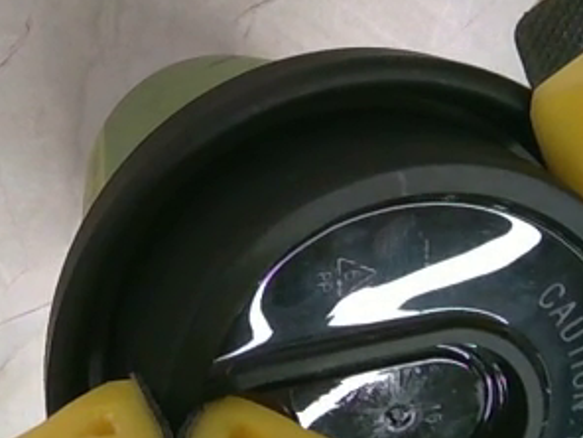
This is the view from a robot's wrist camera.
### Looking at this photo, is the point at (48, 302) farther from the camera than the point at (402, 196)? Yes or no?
Yes

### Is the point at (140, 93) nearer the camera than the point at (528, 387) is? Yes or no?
No

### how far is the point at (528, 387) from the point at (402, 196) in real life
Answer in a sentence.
The real-world distance between the point at (402, 196) and the point at (528, 387) is approximately 4 cm.

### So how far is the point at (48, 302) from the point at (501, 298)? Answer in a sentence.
The point at (501, 298) lies at a distance from the point at (48, 302) of about 14 cm.

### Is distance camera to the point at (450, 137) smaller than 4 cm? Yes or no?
No

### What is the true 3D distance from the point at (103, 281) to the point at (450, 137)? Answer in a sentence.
The direct distance between the point at (103, 281) and the point at (450, 137) works out to 5 cm.

